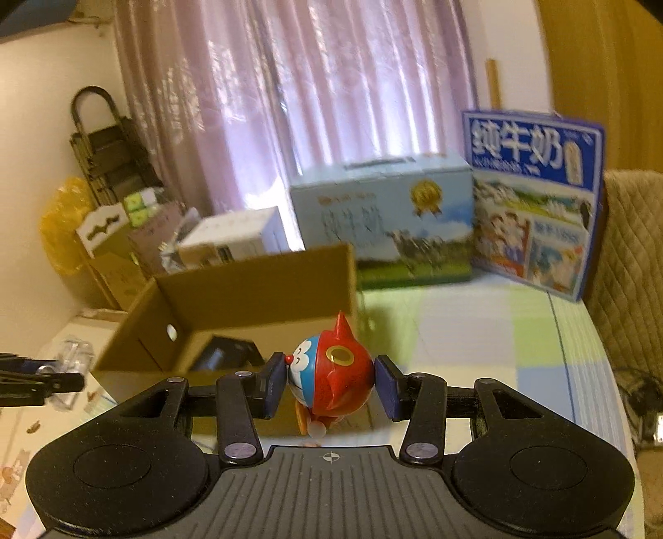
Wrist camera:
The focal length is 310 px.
[INFO] the small red-and-blue round cat figurine at <332, 379> z-depth: 12 cm
[INFO] the spot at <556, 454> depth value: 5 cm
[INFO] the spot at <169, 216> distance from viewpoint: 122 cm
[INFO] distance from camera to the spot at <558, 89>: 33 cm
